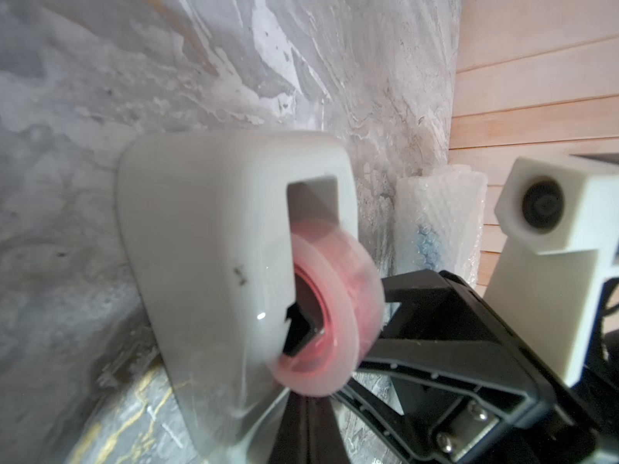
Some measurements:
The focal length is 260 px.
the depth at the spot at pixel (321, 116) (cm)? approximately 14.8 centimetres
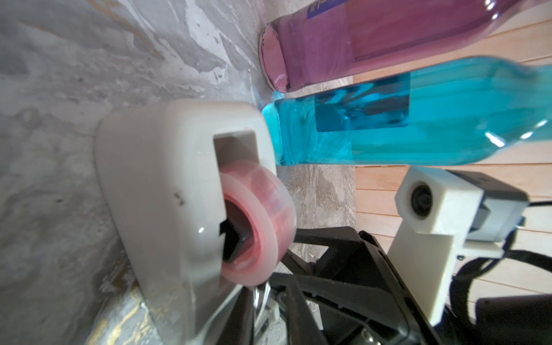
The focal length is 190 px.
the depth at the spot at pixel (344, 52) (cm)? approximately 13.4 centimetres
